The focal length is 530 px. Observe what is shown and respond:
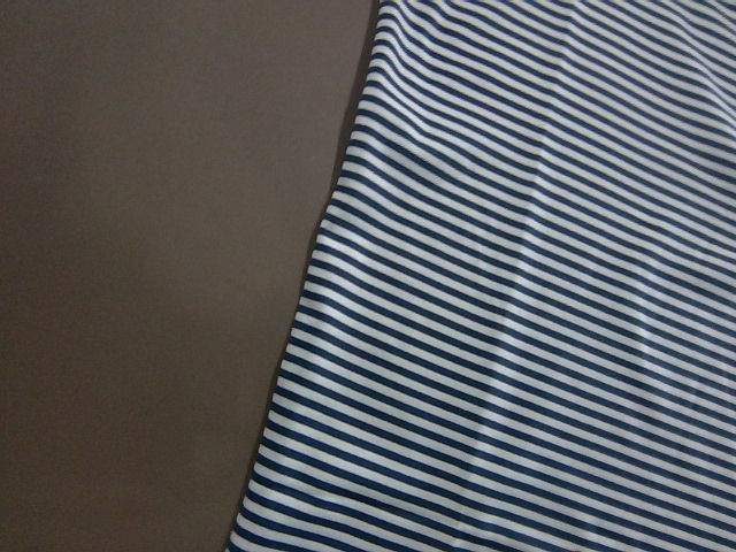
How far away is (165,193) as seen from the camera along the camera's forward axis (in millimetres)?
200

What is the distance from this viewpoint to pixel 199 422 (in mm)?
194

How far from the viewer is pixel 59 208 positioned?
0.193 metres

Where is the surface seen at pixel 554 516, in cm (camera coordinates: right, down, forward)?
(7.6, 9.7, 21.8)

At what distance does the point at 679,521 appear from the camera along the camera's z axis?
23.1 centimetres

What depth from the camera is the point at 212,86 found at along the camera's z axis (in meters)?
0.207

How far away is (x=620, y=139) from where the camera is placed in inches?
9.89

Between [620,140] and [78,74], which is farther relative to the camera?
[620,140]

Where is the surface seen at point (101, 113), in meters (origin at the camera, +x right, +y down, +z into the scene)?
(-0.099, -0.062, 0.198)

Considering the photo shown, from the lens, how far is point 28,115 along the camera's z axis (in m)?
0.193

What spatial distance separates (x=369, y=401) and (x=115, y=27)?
17.3 cm

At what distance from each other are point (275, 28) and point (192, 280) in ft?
0.349

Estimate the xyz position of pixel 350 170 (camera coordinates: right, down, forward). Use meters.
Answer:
(-0.007, -0.043, 0.212)

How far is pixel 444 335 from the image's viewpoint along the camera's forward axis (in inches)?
8.54

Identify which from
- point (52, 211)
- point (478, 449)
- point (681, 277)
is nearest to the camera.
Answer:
point (52, 211)

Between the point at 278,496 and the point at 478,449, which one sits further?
the point at 478,449

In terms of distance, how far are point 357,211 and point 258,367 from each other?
7.1 centimetres

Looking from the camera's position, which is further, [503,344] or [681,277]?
[681,277]

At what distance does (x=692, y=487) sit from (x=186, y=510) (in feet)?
0.697

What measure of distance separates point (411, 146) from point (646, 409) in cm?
15.4

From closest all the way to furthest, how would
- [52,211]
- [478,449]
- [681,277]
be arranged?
[52,211] < [478,449] < [681,277]

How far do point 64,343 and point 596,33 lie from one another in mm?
267

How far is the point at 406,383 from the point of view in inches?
8.30
